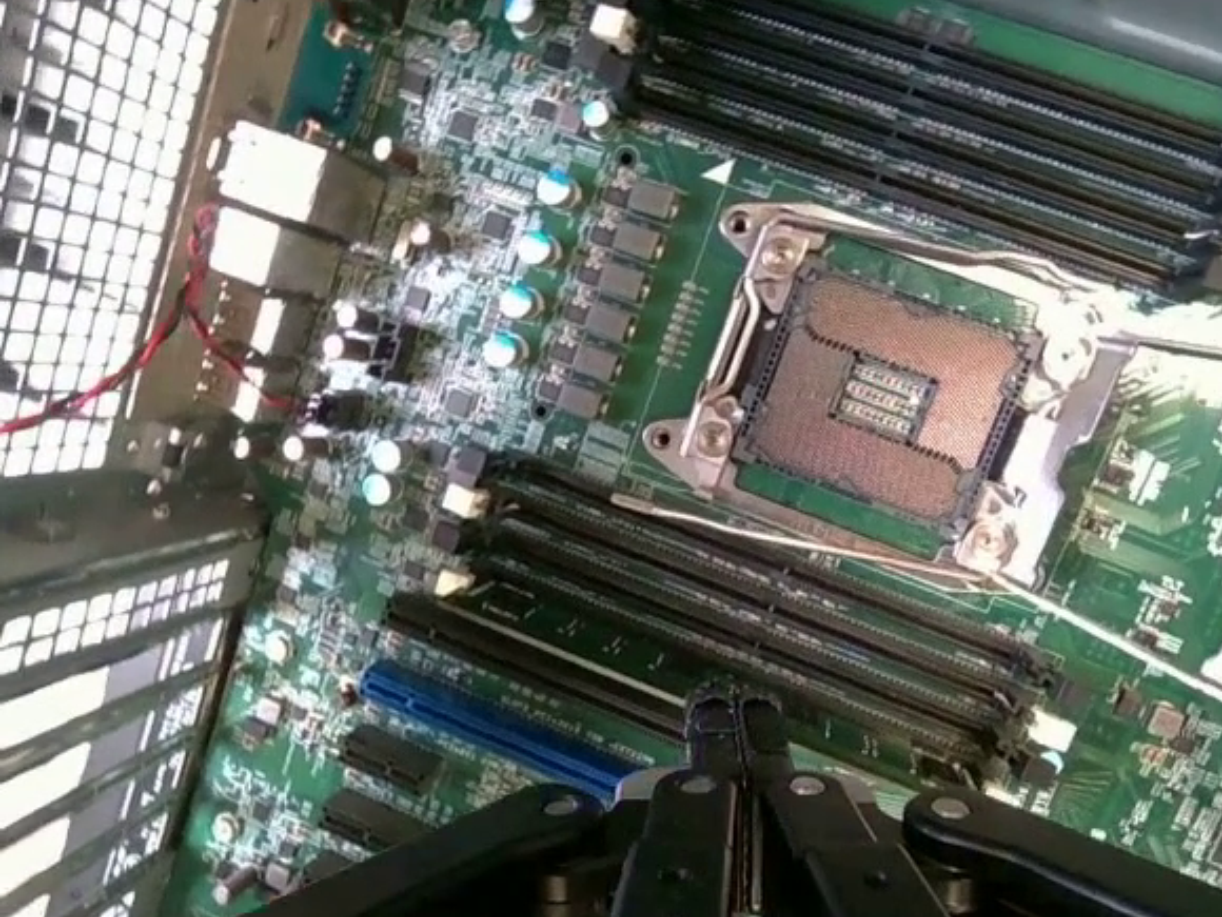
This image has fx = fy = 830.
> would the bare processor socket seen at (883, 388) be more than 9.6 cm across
No.
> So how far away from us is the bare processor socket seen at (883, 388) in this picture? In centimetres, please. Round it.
20 cm.
